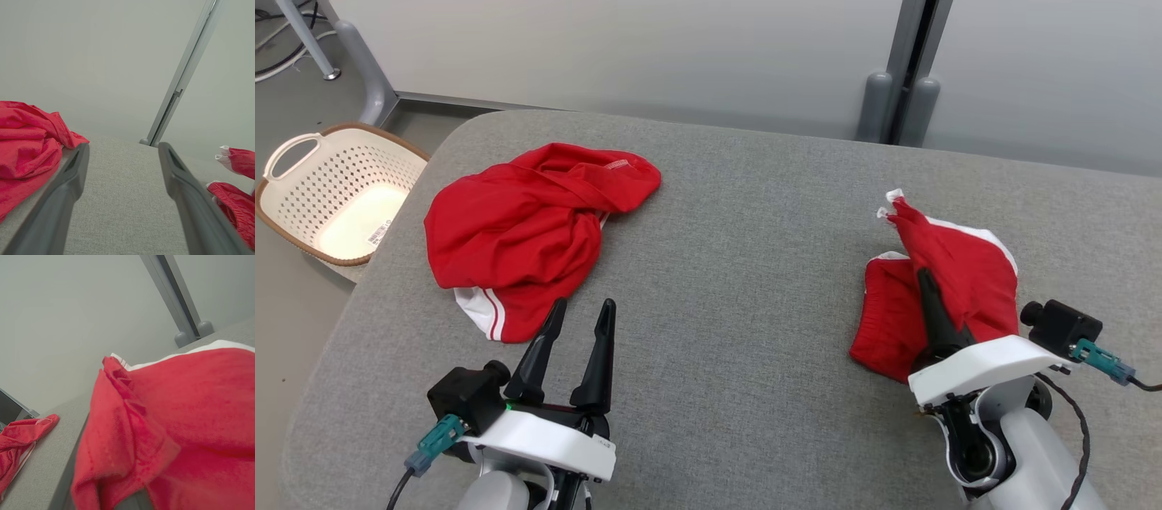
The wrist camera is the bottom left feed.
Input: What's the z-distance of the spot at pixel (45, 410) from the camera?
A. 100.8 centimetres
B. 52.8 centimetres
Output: A
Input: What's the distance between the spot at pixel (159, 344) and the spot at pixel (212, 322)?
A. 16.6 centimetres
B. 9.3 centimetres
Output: A
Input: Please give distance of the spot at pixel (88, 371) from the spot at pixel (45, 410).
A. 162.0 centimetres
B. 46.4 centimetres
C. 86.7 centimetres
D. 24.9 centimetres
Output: B
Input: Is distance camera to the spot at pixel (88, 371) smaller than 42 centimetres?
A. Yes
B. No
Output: B
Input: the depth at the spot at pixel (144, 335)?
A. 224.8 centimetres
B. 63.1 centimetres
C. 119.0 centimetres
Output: B
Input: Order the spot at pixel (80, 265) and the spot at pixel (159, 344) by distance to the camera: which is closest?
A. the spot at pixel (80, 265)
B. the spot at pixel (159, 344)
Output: A
